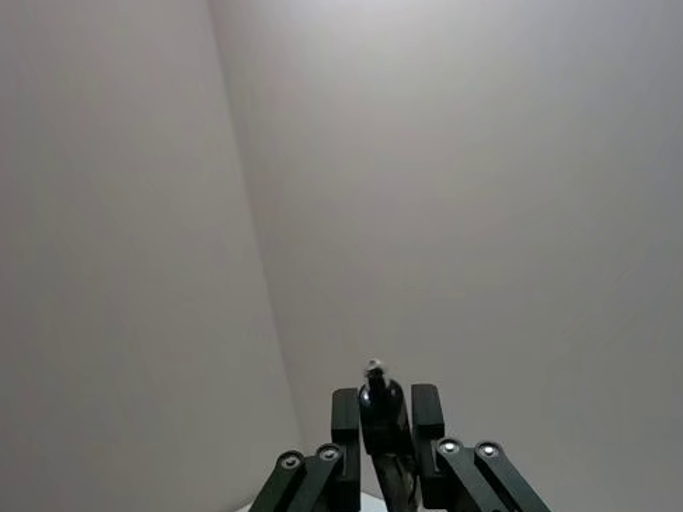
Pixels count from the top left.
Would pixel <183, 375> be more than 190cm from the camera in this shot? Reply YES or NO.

NO.

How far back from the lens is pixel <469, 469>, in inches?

Looks like 5.0in.

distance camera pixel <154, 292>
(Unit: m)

Around 0.836m.

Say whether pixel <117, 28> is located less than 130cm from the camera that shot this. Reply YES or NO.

YES.

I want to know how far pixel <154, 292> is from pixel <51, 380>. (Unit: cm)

Somewhere around 17.6cm.

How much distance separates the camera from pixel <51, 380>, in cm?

The camera is 74.8cm from pixel <51, 380>.

